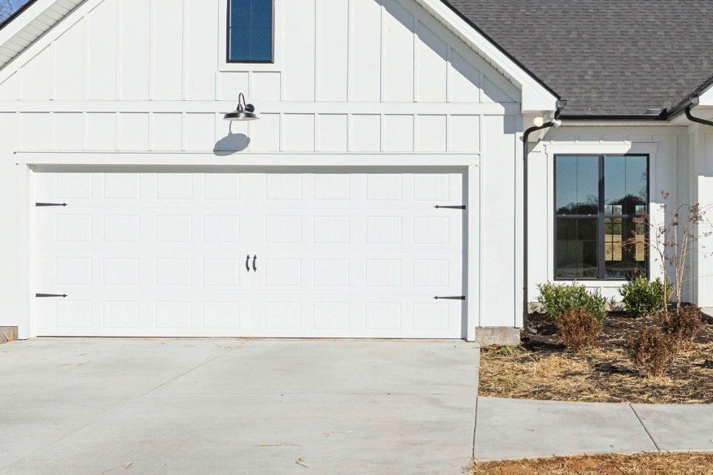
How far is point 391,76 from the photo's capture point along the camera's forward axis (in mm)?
11932

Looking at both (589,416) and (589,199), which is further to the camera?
(589,199)

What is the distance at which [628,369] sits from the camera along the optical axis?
32.3ft

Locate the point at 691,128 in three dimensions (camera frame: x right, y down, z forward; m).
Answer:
(5.18, -1.68, 13.65)

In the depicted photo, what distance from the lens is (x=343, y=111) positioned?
474 inches

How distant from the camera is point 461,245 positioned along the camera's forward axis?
12.0 meters

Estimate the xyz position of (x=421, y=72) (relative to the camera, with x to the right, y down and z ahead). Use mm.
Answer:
(864, -2147, 11871)

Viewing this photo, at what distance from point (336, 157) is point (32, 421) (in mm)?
5262

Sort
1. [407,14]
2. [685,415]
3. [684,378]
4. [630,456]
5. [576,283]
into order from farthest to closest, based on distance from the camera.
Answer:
[576,283]
[407,14]
[684,378]
[685,415]
[630,456]

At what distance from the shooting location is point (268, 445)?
714cm

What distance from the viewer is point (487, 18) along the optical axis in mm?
16426

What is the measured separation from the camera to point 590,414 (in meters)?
7.88

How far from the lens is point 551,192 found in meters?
14.4

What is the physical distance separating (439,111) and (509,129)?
37.4 inches

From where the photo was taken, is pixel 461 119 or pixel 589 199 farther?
pixel 589 199

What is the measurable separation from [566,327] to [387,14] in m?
4.61

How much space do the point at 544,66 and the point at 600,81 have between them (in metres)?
1.03

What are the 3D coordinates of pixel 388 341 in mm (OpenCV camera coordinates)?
(456, 1338, 12104)

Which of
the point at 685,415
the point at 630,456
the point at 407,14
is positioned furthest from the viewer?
the point at 407,14

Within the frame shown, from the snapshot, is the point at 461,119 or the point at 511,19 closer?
the point at 461,119

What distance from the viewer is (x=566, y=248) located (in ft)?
47.3

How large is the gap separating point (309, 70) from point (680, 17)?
25.5 ft

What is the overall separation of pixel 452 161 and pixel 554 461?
19.8 ft
